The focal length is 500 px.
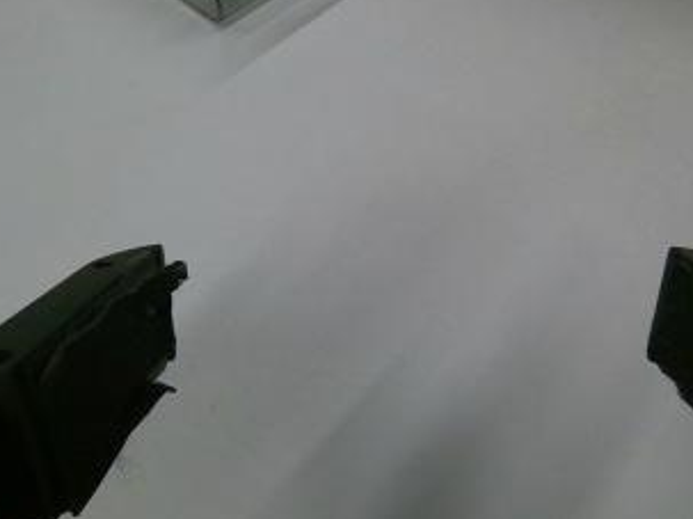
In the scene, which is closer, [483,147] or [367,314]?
[367,314]

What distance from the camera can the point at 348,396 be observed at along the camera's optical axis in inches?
5.73

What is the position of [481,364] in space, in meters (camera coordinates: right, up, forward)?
(0.040, -0.031, 0.147)

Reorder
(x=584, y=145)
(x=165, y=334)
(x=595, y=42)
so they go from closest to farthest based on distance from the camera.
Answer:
(x=165, y=334)
(x=584, y=145)
(x=595, y=42)

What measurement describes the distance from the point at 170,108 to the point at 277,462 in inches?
5.67

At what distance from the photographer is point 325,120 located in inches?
7.67

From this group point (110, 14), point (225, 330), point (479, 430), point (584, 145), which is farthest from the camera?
point (110, 14)

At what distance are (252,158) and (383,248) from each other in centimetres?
6.2

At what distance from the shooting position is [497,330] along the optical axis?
15.1 cm

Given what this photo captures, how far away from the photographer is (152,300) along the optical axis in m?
0.084

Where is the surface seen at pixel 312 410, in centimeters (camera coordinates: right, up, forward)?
(-1.0, -4.4, 14.5)

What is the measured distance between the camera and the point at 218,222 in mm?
177

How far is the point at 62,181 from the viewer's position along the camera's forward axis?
0.191 m

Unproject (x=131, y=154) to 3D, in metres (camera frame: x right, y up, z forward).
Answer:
(-0.082, 0.040, 0.195)

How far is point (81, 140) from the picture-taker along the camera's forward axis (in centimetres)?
20.0

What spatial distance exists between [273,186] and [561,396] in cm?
11.9

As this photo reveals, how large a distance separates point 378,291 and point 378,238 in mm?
19

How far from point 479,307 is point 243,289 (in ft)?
0.250

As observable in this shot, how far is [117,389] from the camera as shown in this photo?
0.076 metres

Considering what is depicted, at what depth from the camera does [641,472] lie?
0.129m

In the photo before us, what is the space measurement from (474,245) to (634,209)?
58 millimetres

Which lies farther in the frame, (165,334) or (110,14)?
(110,14)

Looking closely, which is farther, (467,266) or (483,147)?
(483,147)
